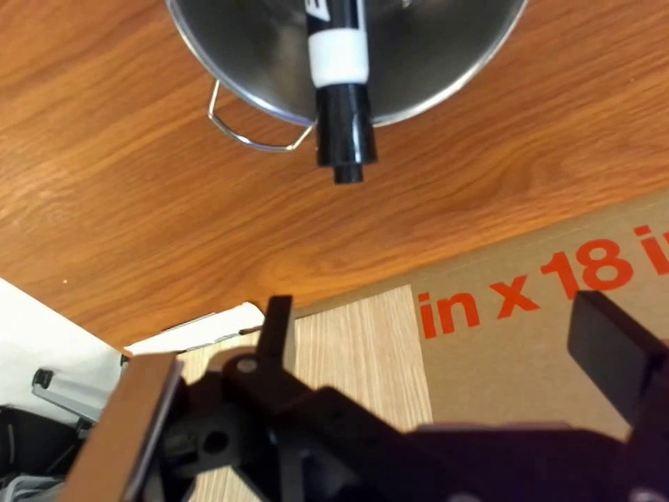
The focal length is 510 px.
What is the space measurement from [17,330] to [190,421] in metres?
1.71

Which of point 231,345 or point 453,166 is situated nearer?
point 453,166

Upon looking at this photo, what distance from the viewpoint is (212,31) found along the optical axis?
152 mm

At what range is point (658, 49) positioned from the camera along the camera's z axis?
0.701 feet

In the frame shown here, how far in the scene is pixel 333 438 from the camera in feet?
0.28

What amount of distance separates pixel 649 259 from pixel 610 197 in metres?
0.04

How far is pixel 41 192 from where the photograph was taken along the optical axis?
279 millimetres

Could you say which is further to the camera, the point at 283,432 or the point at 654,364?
the point at 654,364

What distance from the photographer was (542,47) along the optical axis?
0.21 m

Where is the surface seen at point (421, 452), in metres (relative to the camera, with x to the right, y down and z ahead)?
(0.013, 0.031, 0.077)

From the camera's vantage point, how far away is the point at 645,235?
25.8 centimetres

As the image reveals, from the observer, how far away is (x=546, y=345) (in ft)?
0.84

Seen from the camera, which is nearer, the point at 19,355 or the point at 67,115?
the point at 67,115

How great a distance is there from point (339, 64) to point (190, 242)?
0.19 meters

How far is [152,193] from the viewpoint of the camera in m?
0.28

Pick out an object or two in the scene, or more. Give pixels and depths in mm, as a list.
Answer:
- pot [227,60]: 155 mm
- marker [339,60]: 147 mm

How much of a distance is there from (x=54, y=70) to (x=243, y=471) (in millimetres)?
200

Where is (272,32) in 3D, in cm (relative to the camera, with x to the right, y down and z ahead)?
(-2.0, -7.3, 17.1)
